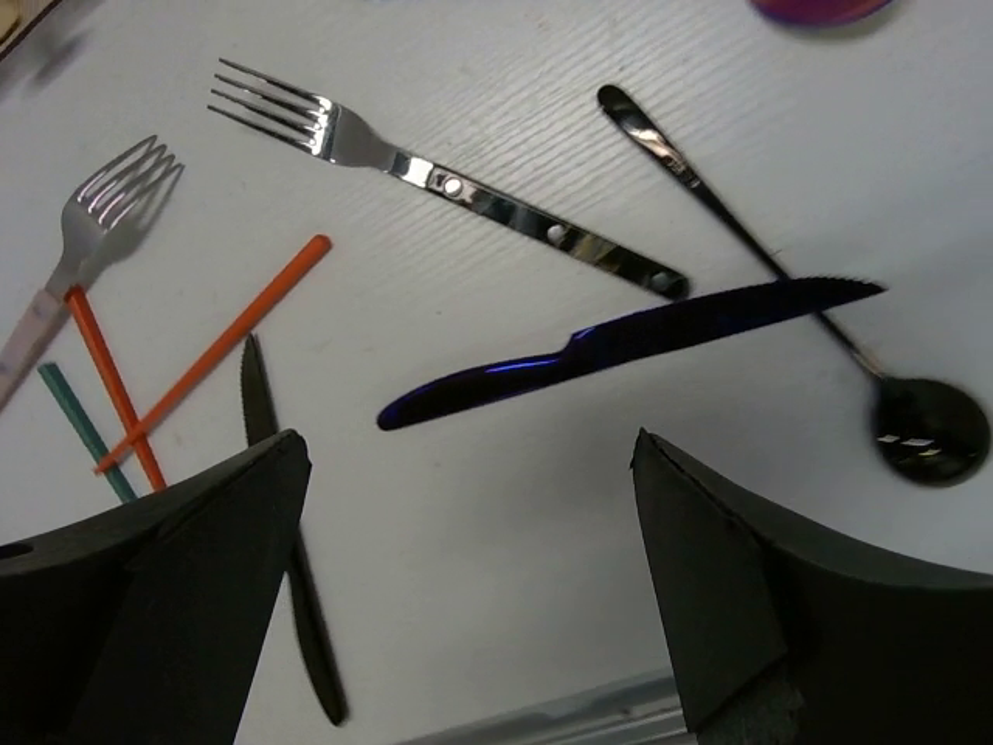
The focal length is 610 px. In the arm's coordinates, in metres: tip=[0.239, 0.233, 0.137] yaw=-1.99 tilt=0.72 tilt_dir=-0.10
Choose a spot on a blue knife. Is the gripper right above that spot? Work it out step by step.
Blue knife: at (621, 349)
Going straight down, the gripper lands at: (556, 365)
Gap right in the image ≈ 0.027 m
Gap up in the image ≈ 0.009 m
Image right, in the arm's axes = (cos(yaw), sin(yaw)) = (cos(-1.99), sin(-1.99)) = (-0.407, -0.913)
Image up, in the arm's axes = (-sin(yaw), cos(yaw)) = (0.913, -0.407)
Move = gap right × image right + gap up × image up = 0.027 × (-0.407, -0.913) + 0.009 × (0.913, -0.407) = (-0.003, -0.028) m
Goal = tip + move = (0.239, 0.233) + (-0.003, -0.028) = (0.236, 0.205) m
Length of the move = √((-0.003)² + (-0.028)²) = 0.028 m
Lined up (within 0.02 m)? 0.028 ≥ 0.02, so no
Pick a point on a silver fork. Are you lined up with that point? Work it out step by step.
Silver fork: at (452, 185)
Going straight down, the gripper lands at: (556, 365)
Gap right in the image ≈ -0.045 m
Gap up in the image ≈ 0.075 m
Image right, in the arm's axes = (cos(yaw), sin(yaw)) = (cos(-1.99), sin(-1.99)) = (-0.407, -0.913)
Image up, in the arm's axes = (-sin(yaw), cos(yaw)) = (0.913, -0.407)
Move = gap right × image right + gap up × image up = -0.045 × (-0.407, -0.913) + 0.075 × (0.913, -0.407) = (0.087, 0.011) m
Goal = tip + move = (0.239, 0.233) + (0.087, 0.011) = (0.326, 0.244) m
Length of the move = √(0.087² + 0.011²) = 0.088 m
Lined up (within 0.02 m)? 0.088 ≥ 0.02, so no
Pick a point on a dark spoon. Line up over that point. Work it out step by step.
Dark spoon: at (928, 432)
Going straight down, the gripper lands at: (556, 365)
Gap right in the image ≈ 0.145 m
Gap up in the image ≈ -0.018 m
Image right, in the arm's axes = (cos(yaw), sin(yaw)) = (cos(-1.99), sin(-1.99)) = (-0.407, -0.913)
Image up, in the arm's axes = (-sin(yaw), cos(yaw)) = (0.913, -0.407)
Move = gap right × image right + gap up × image up = 0.145 × (-0.407, -0.913) + (-0.018) × (0.913, -0.407) = (-0.075, -0.125) m
Goal = tip + move = (0.239, 0.233) + (-0.075, -0.125) = (0.164, 0.108) m
Length of the move = √((-0.075)² + (-0.125)²) = 0.146 m
Lined up to begin with (within 0.02 m)? 0.146 ≥ 0.02, so no
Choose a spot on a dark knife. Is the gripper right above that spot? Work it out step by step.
Dark knife: at (306, 609)
Going straight down, the gripper lands at: (556, 365)
Gap right in the image ≈ -0.131 m
Gap up in the image ≈ -0.139 m
Image right, in the arm's axes = (cos(yaw), sin(yaw)) = (cos(-1.99), sin(-1.99)) = (-0.407, -0.913)
Image up, in the arm's axes = (-sin(yaw), cos(yaw)) = (0.913, -0.407)
Move = gap right × image right + gap up × image up = -0.131 × (-0.407, -0.913) + (-0.139) × (0.913, -0.407) = (-0.074, 0.176) m
Goal = tip + move = (0.239, 0.233) + (-0.074, 0.176) = (0.165, 0.409) m
Length of the move = √((-0.074)² + 0.176²) = 0.191 m
Lined up (within 0.02 m)? 0.191 ≥ 0.02, so no
